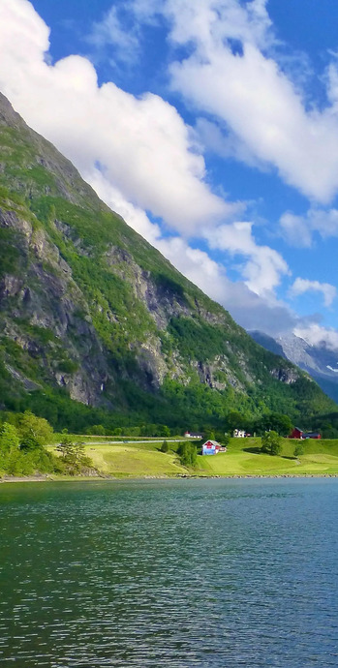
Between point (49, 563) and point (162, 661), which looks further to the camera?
point (49, 563)

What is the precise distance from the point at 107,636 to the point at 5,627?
6.90 meters

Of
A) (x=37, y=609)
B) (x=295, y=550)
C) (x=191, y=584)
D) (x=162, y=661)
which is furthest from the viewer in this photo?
(x=295, y=550)

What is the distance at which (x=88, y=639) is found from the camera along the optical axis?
37.5 meters

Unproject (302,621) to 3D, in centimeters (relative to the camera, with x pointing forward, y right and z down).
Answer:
(4147, 896, 1925)

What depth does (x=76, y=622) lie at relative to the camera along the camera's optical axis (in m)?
41.1

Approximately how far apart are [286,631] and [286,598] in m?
8.49

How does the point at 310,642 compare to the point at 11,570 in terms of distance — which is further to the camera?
the point at 11,570

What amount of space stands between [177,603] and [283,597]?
8.26 metres

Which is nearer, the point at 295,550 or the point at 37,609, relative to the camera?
the point at 37,609

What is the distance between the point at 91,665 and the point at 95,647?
3.05 m

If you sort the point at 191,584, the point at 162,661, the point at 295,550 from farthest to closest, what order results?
the point at 295,550 → the point at 191,584 → the point at 162,661

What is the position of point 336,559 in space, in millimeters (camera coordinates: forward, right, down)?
(62531, 16935, 22760)

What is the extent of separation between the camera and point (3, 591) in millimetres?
49125

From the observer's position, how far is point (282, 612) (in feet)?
143

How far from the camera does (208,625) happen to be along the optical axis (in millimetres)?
40562

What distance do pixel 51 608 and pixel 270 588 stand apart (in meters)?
18.0

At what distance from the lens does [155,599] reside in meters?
47.6

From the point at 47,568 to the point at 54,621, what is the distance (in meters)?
17.6

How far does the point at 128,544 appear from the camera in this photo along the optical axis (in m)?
73.0

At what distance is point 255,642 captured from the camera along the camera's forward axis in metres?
37.1

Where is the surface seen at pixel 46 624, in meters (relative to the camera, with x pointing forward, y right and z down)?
(40.41, -8.03, 19.01)

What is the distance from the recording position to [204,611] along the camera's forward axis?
4416 centimetres
